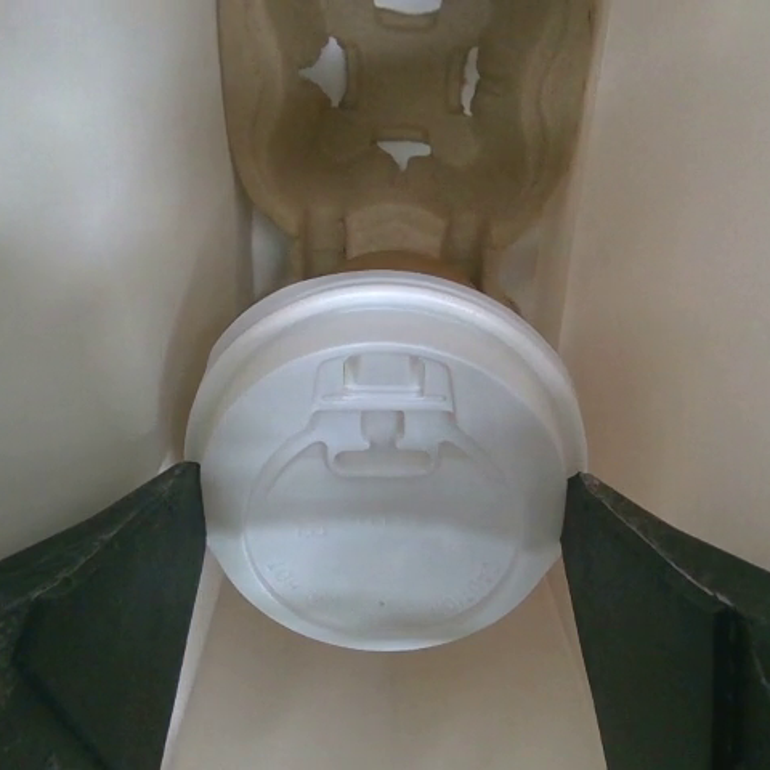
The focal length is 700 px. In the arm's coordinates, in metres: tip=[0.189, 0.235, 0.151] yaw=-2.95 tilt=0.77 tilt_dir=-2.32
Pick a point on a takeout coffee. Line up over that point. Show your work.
Takeout coffee: at (384, 482)
Going straight down, the gripper lands at: (383, 477)
Gap right in the picture ≈ -0.005 m
Gap up in the picture ≈ 0.005 m
Picture right, in the arm's axes = (cos(yaw), sin(yaw)) = (cos(-2.95), sin(-2.95)) = (-0.982, -0.190)
Picture up, in the arm's axes = (-sin(yaw), cos(yaw)) = (0.190, -0.982)
Move = gap right * picture right + gap up * picture up = -0.005 * (-0.982, -0.190) + 0.005 * (0.190, -0.982) = (0.006, -0.004) m
New position = tip + move = (0.189, 0.235) + (0.006, -0.004) = (0.195, 0.231) m
Length of the move = sqrt(0.006^2 + (-0.004)^2) = 0.007 m
Lined up before the move (within 0.02 m)? 0.007 < 0.02, so yes
